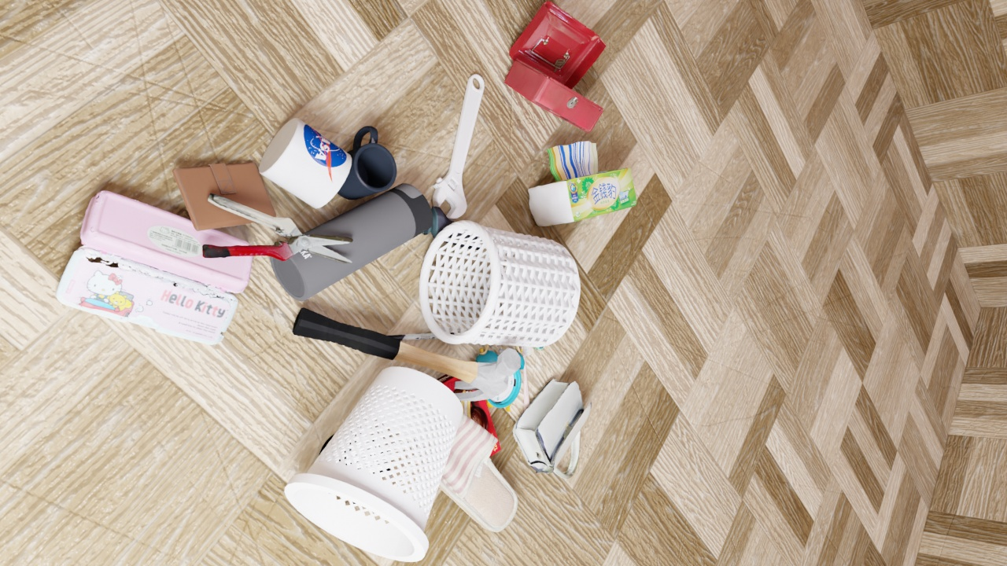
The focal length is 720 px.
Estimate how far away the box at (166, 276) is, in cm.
88.8
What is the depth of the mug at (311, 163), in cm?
101.5
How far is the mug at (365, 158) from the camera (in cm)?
107.2
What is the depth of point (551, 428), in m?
1.27
